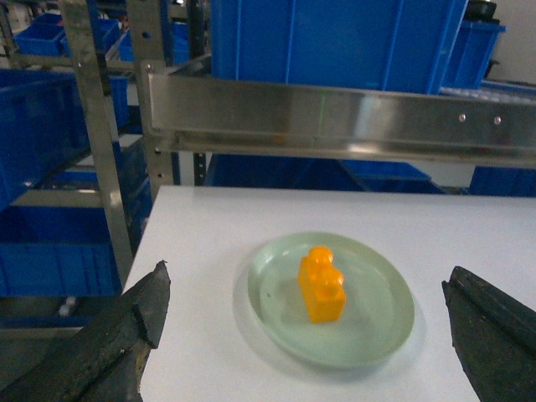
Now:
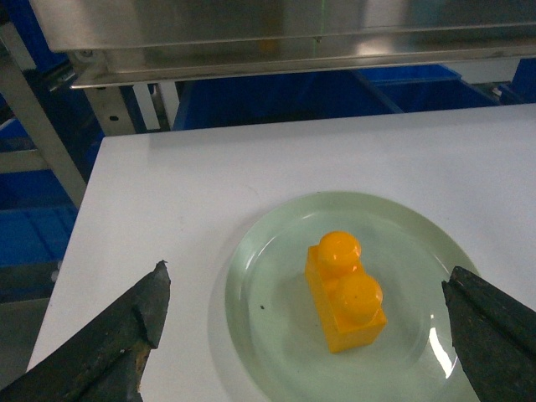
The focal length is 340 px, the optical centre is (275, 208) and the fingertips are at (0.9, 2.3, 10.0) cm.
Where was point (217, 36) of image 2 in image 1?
[252, 129]
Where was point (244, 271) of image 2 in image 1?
[258, 275]
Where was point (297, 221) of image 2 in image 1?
[293, 248]
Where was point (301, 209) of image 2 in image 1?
[297, 241]
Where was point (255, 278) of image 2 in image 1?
[264, 280]
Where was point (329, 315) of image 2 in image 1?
[311, 293]
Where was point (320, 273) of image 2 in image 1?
[307, 270]
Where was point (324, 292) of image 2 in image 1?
[309, 282]
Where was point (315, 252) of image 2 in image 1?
[305, 260]
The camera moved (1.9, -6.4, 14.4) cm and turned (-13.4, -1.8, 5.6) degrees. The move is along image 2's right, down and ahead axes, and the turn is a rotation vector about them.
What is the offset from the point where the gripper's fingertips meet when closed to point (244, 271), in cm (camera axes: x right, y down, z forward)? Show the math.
Match in image 1: (258, 275)
Lens distortion: small
With the camera's turn undone = (258, 275) rotated by (13.4, 1.8, -5.6) degrees = (272, 196)
Parallax in y = 196 - 271 = -75 px
Pixels from centre = 196 - 208 = -12 px
Depth = (focal length * move down - pixels from centre * move ahead) / parallax = (340 * (-6.4) - (-12) * 14.4) / (-75) = (-2176 - (-172.8)) / (-75) = -2003.2 / (-75) = 26.7 cm
Right of the camera = (x - centre x) * depth / focal length = (244 - 275) * 26.7 / 340 = -2.4 cm
Down from the camera = (y - centre y) * depth / focal length = (271 - 208) * 26.7 / 340 = 4.9 cm
From the fingertips = (right, down, depth) - fingertips = (-2.4, 4.9, 26.7) - (0.9, 2.3, 10.0) = (-3.3, 2.6, 16.7) cm
If I closed now, would that point be between the fingertips? no
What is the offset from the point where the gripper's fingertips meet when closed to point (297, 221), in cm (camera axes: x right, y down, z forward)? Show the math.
Match in image 1: (293, 248)
Lens distortion: small
With the camera's turn undone = (293, 248) rotated by (13.4, 1.8, -5.6) degrees = (304, 166)
Parallax in y = 166 - 221 = -55 px
Pixels from centre = 166 - 208 = -42 px
Depth = (focal length * move down - pixels from centre * move ahead) / parallax = (340 * (-6.4) - (-42) * 14.4) / (-55) = (-2176 - (-604.8)) / (-55) = -1571.2 / (-55) = 28.6 cm
Right of the camera = (x - centre x) * depth / focal length = (297 - 275) * 28.6 / 340 = 1.9 cm
Down from the camera = (y - centre y) * depth / focal length = (221 - 208) * 28.6 / 340 = 1.1 cm
From the fingertips = (right, down, depth) - fingertips = (1.9, 1.1, 28.6) - (0.9, 2.3, 10.0) = (1.0, -1.2, 18.6) cm
If I closed now, would that point be between the fingertips? no
